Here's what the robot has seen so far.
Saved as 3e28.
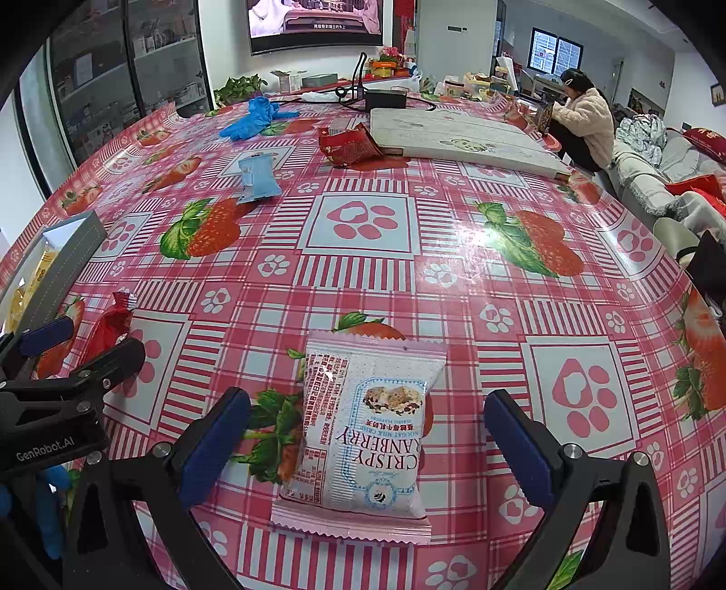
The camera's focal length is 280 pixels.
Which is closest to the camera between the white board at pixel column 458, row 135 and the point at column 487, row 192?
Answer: The point at column 487, row 192
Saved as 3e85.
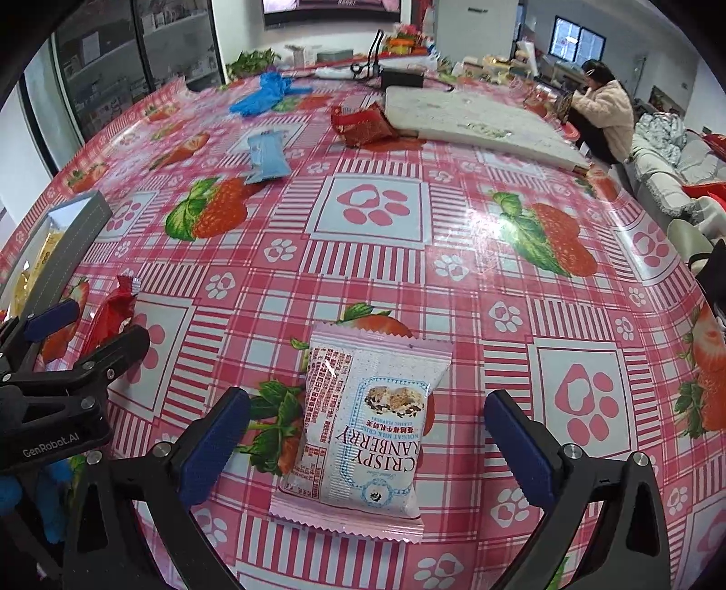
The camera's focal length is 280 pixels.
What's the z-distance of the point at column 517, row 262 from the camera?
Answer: 15.0 cm
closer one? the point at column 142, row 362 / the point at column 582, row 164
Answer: The point at column 142, row 362
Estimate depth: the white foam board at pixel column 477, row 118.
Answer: 25.3 cm
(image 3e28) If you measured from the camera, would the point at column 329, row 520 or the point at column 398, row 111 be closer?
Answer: The point at column 329, row 520
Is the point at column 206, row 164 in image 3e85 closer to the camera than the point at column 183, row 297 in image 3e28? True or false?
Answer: False
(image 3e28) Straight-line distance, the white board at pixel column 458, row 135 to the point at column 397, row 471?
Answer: 34.5 cm
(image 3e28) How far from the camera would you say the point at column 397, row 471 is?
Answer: 8.0 cm
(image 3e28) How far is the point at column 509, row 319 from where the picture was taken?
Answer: 13.6 cm
